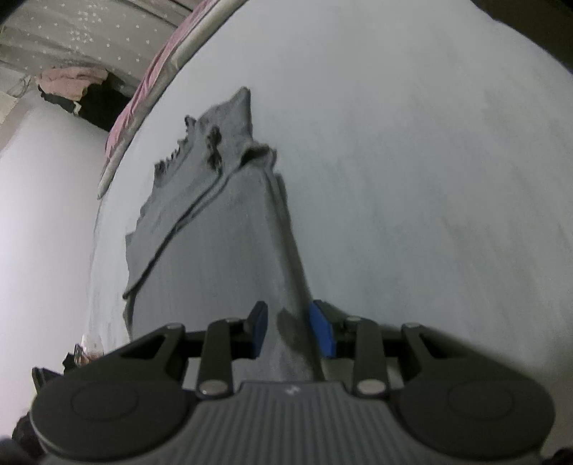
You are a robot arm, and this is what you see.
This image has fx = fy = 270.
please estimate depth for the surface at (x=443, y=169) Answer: 12.3 centimeters
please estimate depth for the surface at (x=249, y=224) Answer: 21.5 centimeters
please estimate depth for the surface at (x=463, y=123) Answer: 11.8 centimeters
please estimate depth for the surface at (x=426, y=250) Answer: 12.2 centimeters
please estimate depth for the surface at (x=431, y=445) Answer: 3.4 centimeters
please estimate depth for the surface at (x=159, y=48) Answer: 160.8 centimeters
